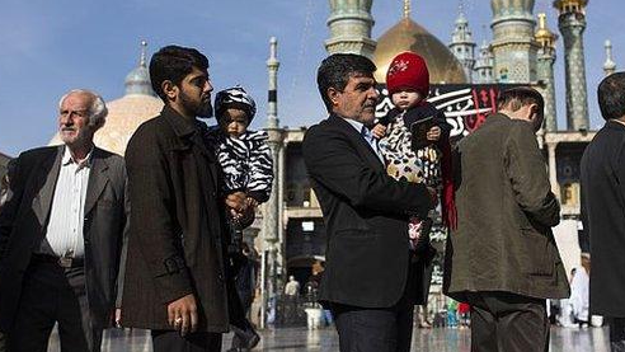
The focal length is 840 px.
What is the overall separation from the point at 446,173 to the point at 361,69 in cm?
46

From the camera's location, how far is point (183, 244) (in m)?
2.61

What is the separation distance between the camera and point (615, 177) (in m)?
2.87

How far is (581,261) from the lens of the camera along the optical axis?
2104 centimetres

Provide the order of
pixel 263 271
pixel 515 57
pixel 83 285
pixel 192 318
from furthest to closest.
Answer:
pixel 515 57 > pixel 263 271 > pixel 83 285 > pixel 192 318

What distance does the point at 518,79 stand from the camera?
1165 inches

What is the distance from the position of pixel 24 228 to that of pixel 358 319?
155 cm

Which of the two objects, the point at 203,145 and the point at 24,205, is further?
the point at 24,205

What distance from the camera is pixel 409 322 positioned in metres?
2.66

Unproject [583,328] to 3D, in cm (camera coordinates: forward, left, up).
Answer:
(1666, -555, -312)

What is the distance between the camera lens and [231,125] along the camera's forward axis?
3.15 meters

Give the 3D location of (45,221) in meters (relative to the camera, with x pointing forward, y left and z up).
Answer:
(3.43, 1.05, -0.18)

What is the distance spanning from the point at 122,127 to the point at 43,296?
149 feet

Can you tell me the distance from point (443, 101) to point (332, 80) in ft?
74.4

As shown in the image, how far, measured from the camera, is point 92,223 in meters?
3.43

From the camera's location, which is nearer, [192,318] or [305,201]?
[192,318]

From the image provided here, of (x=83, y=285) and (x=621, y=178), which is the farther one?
(x=83, y=285)

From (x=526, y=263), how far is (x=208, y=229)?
1036mm

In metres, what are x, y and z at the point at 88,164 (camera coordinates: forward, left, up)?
(3.58, 0.92, 0.05)

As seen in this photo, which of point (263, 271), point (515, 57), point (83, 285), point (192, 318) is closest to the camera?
point (192, 318)

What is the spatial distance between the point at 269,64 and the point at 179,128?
98.6 feet

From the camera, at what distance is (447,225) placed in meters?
2.89

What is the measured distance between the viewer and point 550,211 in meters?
2.73
